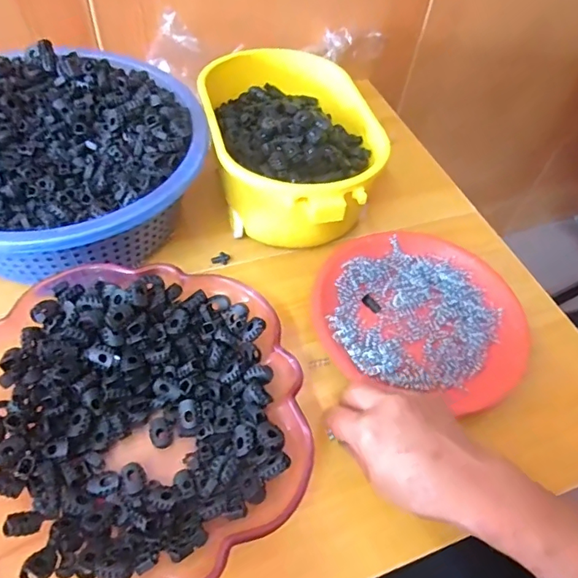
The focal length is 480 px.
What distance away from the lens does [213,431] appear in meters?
0.357

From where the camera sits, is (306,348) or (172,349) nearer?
(172,349)

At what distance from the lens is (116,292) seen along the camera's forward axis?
382mm

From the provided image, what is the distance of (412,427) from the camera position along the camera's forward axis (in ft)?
1.025

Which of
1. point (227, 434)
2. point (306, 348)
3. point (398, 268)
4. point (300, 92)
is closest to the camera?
point (227, 434)

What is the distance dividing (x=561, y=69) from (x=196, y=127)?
115.6 cm

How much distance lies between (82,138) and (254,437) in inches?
12.18

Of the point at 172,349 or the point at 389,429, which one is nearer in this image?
the point at 389,429

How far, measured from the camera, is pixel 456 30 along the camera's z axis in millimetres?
1319

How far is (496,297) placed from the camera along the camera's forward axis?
0.464 metres

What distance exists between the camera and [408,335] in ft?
1.460

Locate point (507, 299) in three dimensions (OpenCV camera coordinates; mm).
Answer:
(209, 10, 459)

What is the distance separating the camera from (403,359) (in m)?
0.426

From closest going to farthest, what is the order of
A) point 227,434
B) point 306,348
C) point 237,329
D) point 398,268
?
point 227,434 < point 237,329 < point 306,348 < point 398,268

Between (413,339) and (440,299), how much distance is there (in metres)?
0.053

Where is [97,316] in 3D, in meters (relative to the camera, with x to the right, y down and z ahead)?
(-0.144, 0.021, 0.362)

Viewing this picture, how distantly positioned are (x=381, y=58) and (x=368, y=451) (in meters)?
0.592

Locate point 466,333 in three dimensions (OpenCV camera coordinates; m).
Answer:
(0.164, 0.041, 0.446)

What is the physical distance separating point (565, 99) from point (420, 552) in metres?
1.320

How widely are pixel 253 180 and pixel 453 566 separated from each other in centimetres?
37.9

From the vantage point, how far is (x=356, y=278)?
470 mm

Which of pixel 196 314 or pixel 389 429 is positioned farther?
pixel 196 314

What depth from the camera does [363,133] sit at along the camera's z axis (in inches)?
19.77
